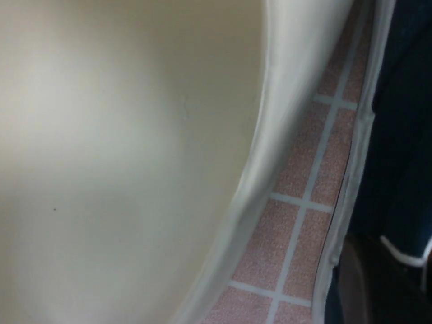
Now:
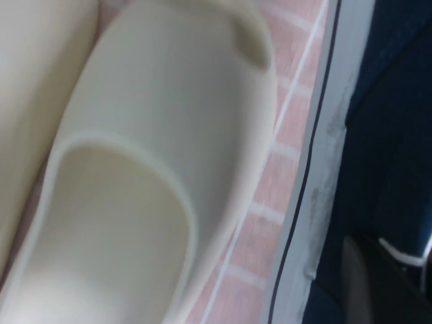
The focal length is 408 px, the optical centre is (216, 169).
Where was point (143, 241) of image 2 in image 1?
[188, 85]
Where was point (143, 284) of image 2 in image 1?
[201, 156]
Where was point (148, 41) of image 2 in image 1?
out of view
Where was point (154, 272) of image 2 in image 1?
[216, 135]
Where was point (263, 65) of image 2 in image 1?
out of view
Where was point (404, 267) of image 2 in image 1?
on the gripper
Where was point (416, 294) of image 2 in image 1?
on the gripper
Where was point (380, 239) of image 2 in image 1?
on the gripper
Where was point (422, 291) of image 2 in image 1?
on the gripper
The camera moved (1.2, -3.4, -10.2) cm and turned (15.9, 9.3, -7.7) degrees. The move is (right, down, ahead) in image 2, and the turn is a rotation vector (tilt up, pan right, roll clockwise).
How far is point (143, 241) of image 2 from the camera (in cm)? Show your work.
In image 1: (188, 85)
Lens distortion: small
Corrected for the turn = (188, 85) rotated by (-15.9, -9.3, 7.7) degrees = (125, 191)
Shift in y = 191 - 241 = -50 px
Pixels from centre = 191 - 169 = 22 px
Depth = (focal length * move down - pixels from centre * move ahead) / shift = (408 * (-3.4) - 22 * (-10.2)) / (-50) = (-1387.2 - (-224.4)) / (-50) = -1162.8 / (-50) = 23.3 cm
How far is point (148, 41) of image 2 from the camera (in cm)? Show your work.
In image 1: out of view, so can't triangulate
Depth ~ 19.4 cm
